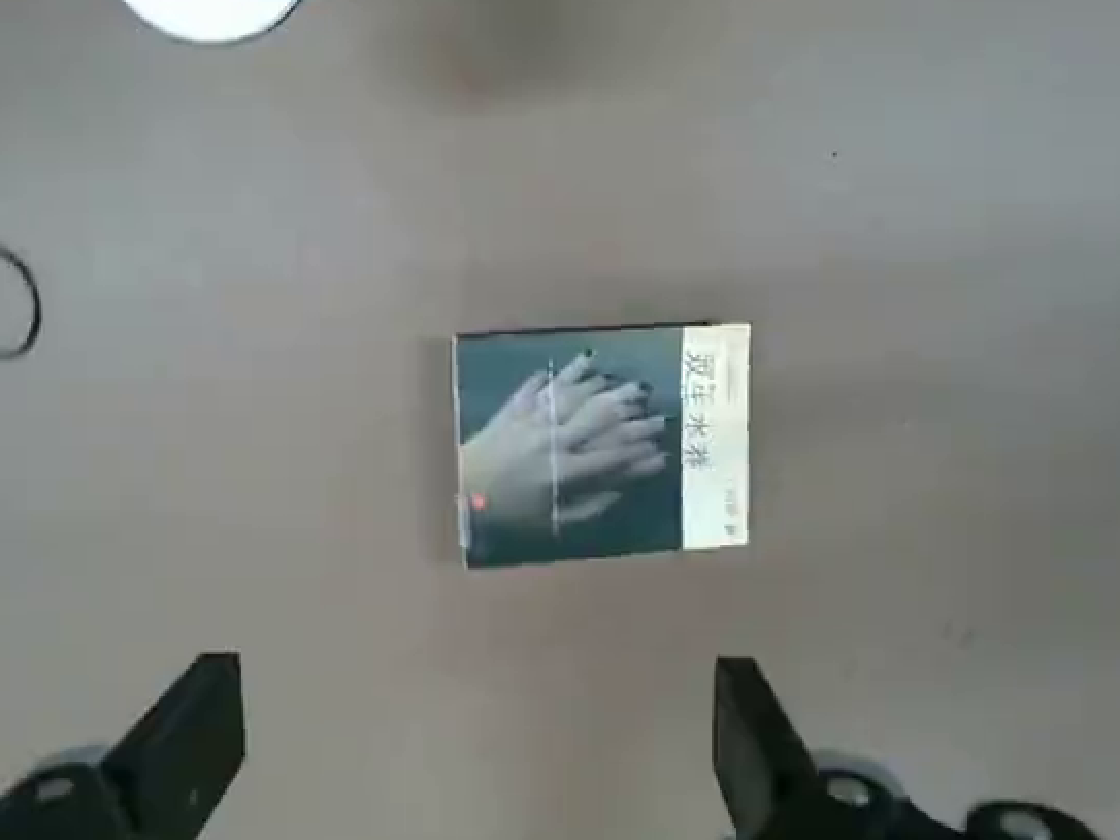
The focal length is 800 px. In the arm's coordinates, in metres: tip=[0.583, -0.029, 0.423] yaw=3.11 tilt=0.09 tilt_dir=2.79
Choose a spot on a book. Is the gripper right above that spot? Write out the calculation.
Book: pixel (603, 444)
Spot straight below the gripper: (473, 395)
Offset right in the picture ≈ 0.090 m
Offset up in the picture ≈ -0.038 m
Picture right, in the arm's axes = (cos(yaw), sin(yaw)) = (cos(3.11), sin(3.11)) = (-1.000, 0.032)
Picture up, in the arm's axes = (-sin(yaw), cos(yaw)) = (-0.032, -1.000)
Move = offset right × picture right + offset up × picture up = 0.090 × (-1.000, 0.032) + (-0.038) × (-0.032, -1.000) = (-0.089, 0.041) m
Target = tip + move = (0.583, -0.029) + (-0.089, 0.041) = (0.494, 0.012) m
Length of the move = √((-0.089)² + 0.041²) = 0.098 m
Lined up (within 0.02 m)? 0.098 ≥ 0.02, so no
